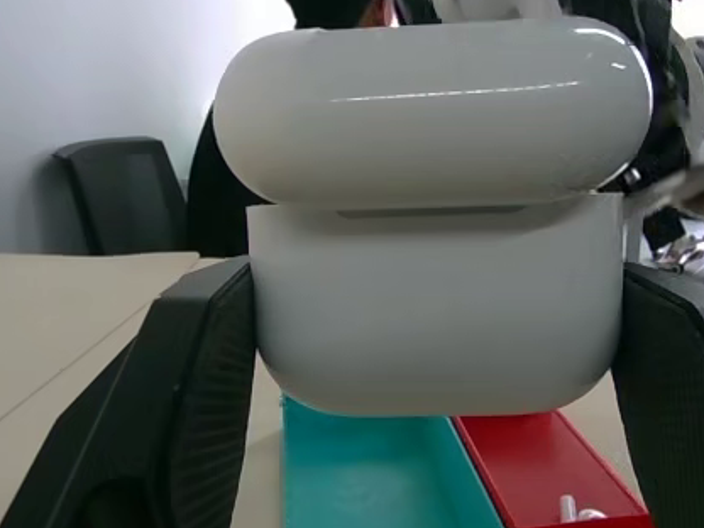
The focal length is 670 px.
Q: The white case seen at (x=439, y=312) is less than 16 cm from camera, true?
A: yes
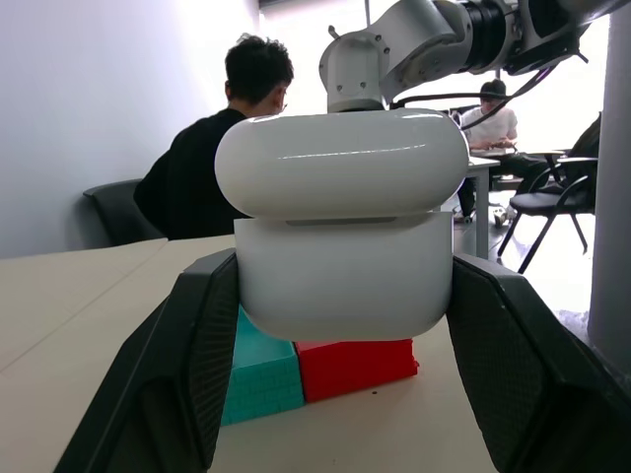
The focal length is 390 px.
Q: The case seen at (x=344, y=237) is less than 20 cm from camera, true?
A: yes
